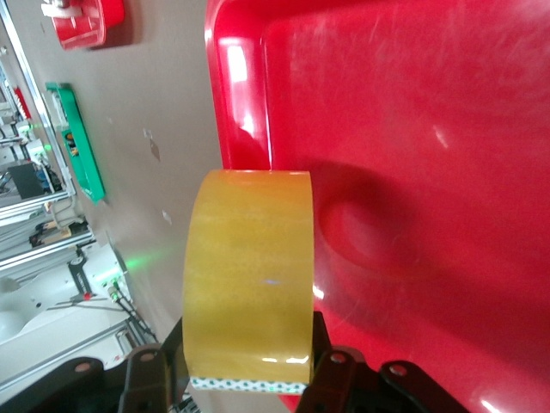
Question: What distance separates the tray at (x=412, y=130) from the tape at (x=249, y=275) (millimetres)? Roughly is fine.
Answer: 98

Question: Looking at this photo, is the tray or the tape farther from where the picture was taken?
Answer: tray

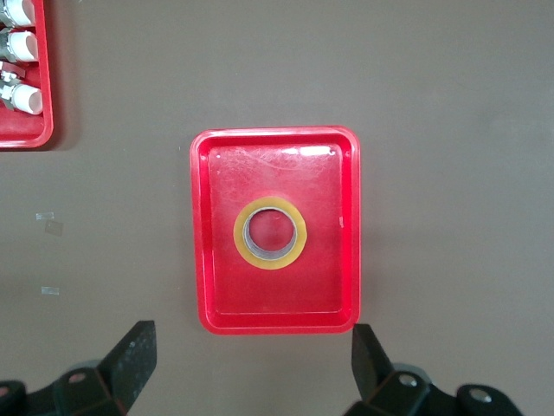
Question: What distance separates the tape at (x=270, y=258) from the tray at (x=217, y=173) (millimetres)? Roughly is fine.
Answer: 165

